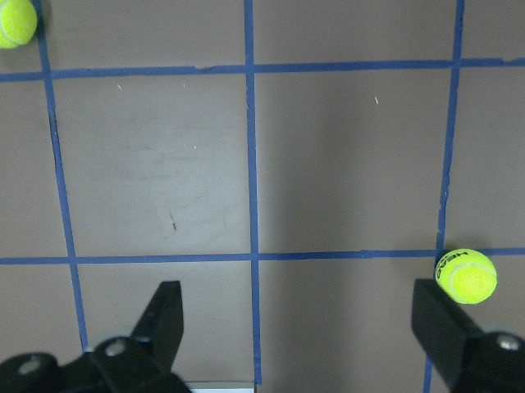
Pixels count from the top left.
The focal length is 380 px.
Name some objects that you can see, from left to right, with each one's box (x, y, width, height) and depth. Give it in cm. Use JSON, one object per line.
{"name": "yellow tennis ball", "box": [0, 0, 37, 48], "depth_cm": 40.0}
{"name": "yellow tennis ball", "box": [435, 249, 62, 55], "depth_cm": 44.6}

